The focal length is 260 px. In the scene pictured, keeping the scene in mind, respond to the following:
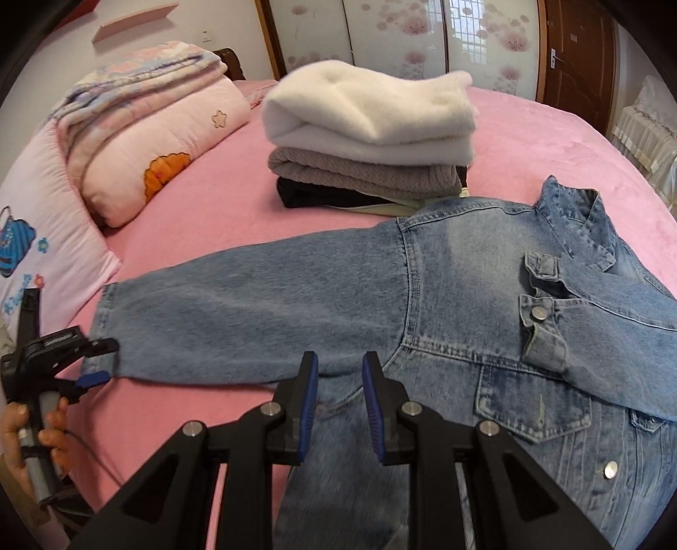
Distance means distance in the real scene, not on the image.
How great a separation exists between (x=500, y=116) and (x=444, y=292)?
0.805m

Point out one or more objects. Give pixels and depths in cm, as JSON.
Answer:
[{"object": "blue denim jacket", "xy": [487, 305], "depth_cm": 21.8}, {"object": "folded quilt", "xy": [152, 127], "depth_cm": 45.0}]

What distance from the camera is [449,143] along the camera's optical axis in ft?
0.806

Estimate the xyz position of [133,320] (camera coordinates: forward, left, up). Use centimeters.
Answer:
(27.5, 28.7, -4.2)

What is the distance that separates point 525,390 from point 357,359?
152 millimetres

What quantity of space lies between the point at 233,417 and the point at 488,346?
23.4 cm

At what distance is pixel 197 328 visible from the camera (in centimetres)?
24.8

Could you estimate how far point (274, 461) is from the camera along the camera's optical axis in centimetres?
6.6

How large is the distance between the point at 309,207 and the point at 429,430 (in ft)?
1.154

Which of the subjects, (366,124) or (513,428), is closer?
(513,428)

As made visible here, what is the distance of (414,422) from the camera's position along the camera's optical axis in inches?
2.83

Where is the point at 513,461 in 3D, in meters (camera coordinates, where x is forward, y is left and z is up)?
(0.051, -0.051, -0.050)

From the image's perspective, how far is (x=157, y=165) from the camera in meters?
0.497

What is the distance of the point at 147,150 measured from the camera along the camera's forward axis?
1.495 feet

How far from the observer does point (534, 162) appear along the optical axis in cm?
39.7

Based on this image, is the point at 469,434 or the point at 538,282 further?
the point at 538,282

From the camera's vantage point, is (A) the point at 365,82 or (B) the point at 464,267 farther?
(A) the point at 365,82

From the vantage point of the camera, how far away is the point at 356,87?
0.278 m
